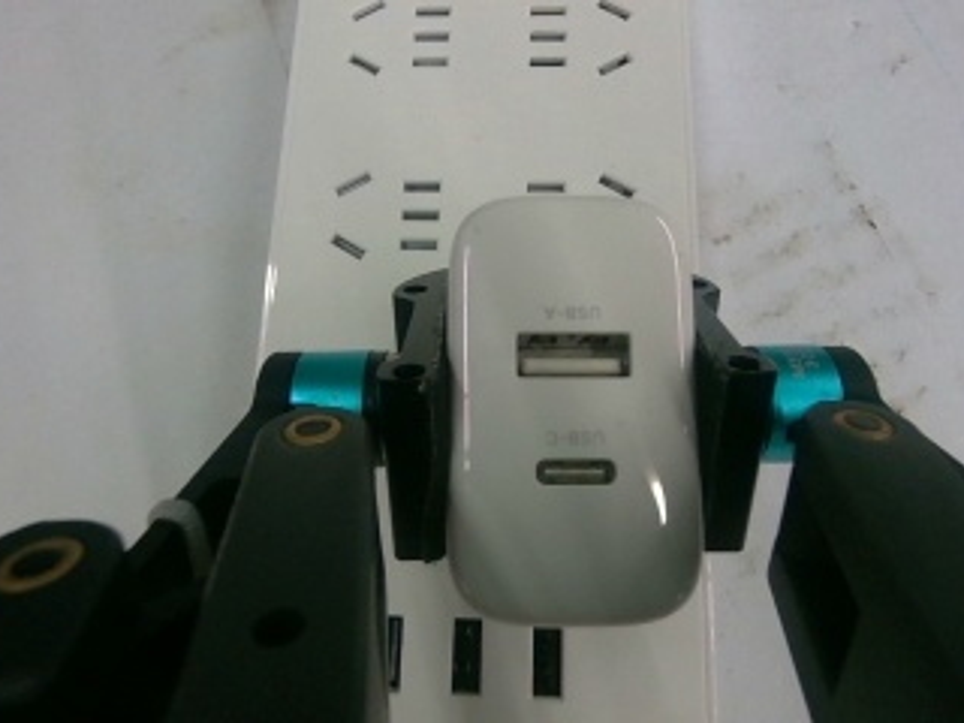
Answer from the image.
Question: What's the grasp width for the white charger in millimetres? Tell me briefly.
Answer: I'd say 33 millimetres.

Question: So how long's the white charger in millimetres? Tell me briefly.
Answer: Maybe 60 millimetres.

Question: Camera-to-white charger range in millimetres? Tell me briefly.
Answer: Estimated at 90 millimetres.

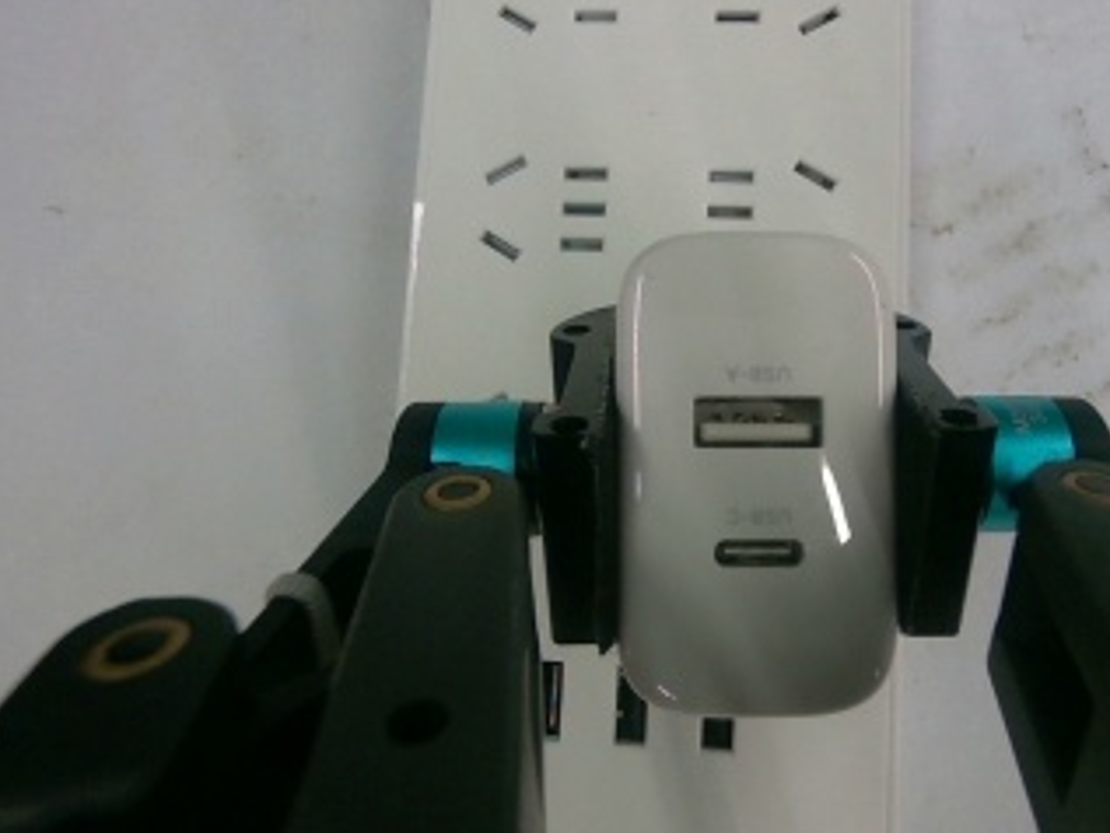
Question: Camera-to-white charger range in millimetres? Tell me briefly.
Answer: Estimated at 95 millimetres.

